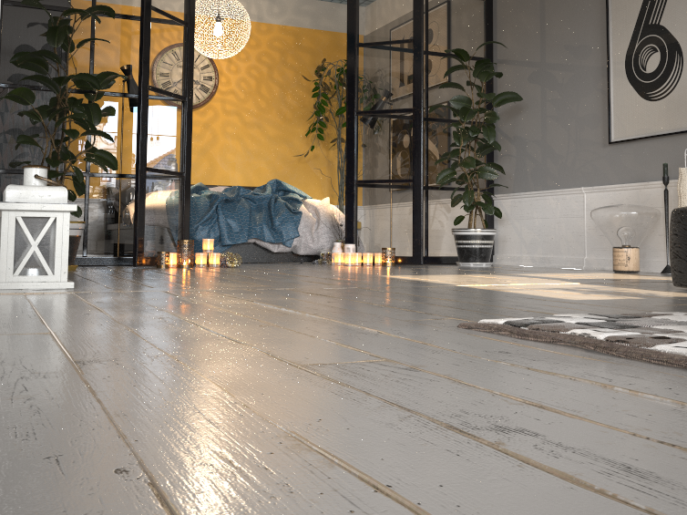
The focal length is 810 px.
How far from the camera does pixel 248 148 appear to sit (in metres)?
8.83

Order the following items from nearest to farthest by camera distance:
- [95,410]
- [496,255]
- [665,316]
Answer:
[95,410] → [665,316] → [496,255]

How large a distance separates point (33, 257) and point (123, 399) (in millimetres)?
2306

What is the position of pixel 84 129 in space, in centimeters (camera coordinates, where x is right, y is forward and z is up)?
(-181, 560, 89)

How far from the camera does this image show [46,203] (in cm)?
308

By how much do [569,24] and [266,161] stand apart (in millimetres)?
3970

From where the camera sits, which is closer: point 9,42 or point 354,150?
point 9,42

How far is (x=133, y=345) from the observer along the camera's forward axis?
150 cm

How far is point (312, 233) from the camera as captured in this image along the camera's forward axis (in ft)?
22.0

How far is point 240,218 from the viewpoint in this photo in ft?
21.4

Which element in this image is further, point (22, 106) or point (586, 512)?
point (22, 106)

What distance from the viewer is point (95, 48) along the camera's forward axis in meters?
5.61

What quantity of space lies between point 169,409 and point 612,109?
5.22 metres

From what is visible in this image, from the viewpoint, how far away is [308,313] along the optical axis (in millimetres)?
2114

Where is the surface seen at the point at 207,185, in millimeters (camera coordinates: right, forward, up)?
(-1448, 8564, 767)

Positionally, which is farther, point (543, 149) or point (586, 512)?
point (543, 149)

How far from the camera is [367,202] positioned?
6.37 meters

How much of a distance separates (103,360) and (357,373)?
0.41m

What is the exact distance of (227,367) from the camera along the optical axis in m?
1.26

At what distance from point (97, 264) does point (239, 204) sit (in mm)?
1363

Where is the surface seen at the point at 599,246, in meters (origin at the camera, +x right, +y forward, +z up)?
(1.84, 5.77, 0.08)

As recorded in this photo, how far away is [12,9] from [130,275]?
94.8 inches

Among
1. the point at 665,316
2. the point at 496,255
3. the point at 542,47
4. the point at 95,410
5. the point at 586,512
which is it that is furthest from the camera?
the point at 496,255
